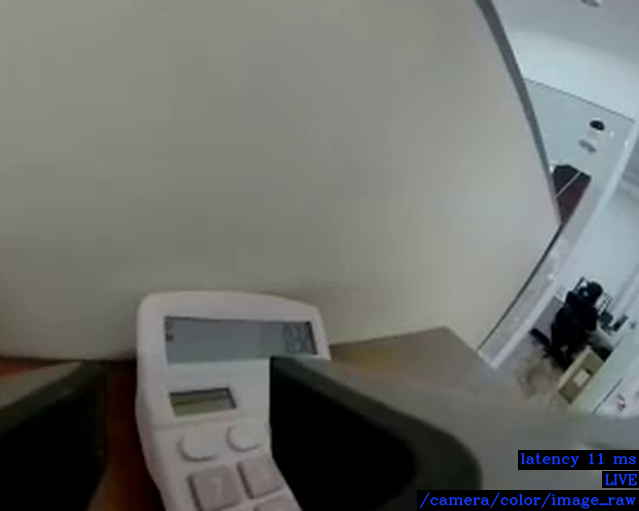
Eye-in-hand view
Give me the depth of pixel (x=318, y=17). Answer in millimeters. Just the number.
116
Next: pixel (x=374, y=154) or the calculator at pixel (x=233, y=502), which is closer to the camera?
calculator at pixel (x=233, y=502)
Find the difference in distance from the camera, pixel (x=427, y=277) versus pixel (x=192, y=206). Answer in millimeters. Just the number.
231
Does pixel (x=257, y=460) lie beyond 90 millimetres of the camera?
yep
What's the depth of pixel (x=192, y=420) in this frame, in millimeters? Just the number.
136
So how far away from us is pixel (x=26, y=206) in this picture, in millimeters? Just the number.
86
